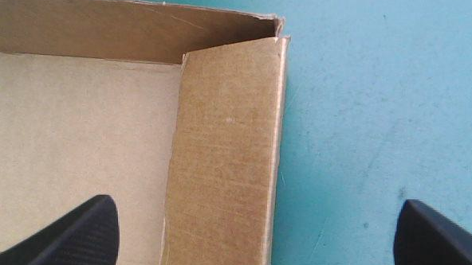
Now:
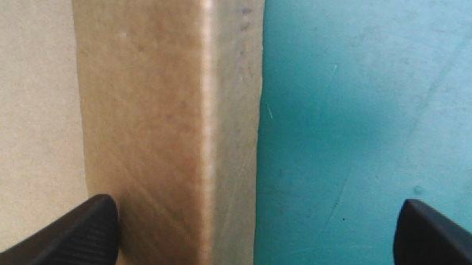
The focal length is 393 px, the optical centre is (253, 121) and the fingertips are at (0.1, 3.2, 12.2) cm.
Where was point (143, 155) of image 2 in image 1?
[235, 165]
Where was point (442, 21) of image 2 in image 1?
[371, 132]
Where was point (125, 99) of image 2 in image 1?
[224, 145]
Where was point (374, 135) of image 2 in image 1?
[339, 192]
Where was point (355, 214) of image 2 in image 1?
[330, 241]
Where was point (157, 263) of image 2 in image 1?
[240, 211]
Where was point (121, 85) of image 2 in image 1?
[222, 140]
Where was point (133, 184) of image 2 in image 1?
[224, 182]
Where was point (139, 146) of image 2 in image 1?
[232, 163]
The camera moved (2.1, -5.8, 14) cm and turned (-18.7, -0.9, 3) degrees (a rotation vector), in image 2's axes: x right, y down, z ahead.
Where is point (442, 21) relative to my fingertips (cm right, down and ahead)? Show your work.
In image 1: (371, 132)
Lens distortion: small
With the camera's turn undone = (371, 132) rotated by (18.7, 0.9, -3) degrees = (381, -7)
Disparity in x = 381 - 442 = -61 px
Pixels from centre = 381 - 253 = 128 px
Depth = (focal length · move right - pixels from centre · move ahead) / disparity = (393 · 2.1 - 128 · 14) / (-61) = (825.3 - 1792) / (-61) = -966.7 / (-61) = 15.8 cm
Right of the camera = (x - centre x) · depth / focal length = (442 - 253) · 15.8 / 393 = 7.6 cm
Down from the camera = (y - centre y) · depth / focal length = (21 - 121) · 15.8 / 393 = -4.0 cm
Offset = (right, down, depth) - fingertips = (7.6, -4.0, 15.8) - (0.1, 3.2, 12.2) = (7.5, -7.2, 3.6) cm
Between the fingers? no
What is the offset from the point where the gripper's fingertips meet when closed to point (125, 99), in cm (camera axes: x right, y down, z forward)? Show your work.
In image 1: (224, 145)
Lens distortion: small
With the camera's turn undone = (224, 145) rotated by (18.7, 0.9, -3) degrees = (227, 16)
Disparity in x = 227 - 125 = 102 px
Pixels from centre = 227 - 253 = -26 px
Depth = (focal length · move right - pixels from centre · move ahead) / disparity = (393 · 2.1 - (-26) · 14) / 102 = (825.3 - (-364)) / 102 = 1189.3 / 102 = 11.7 cm
Right of the camera = (x - centre x) · depth / focal length = (125 - 253) · 11.7 / 393 = -3.8 cm
Down from the camera = (y - centre y) · depth / focal length = (99 - 121) · 11.7 / 393 = -0.7 cm
Offset = (right, down, depth) - fingertips = (-3.8, -0.7, 11.7) - (0.1, 3.2, 12.2) = (-3.9, -3.9, -0.5) cm
Between the fingers? no
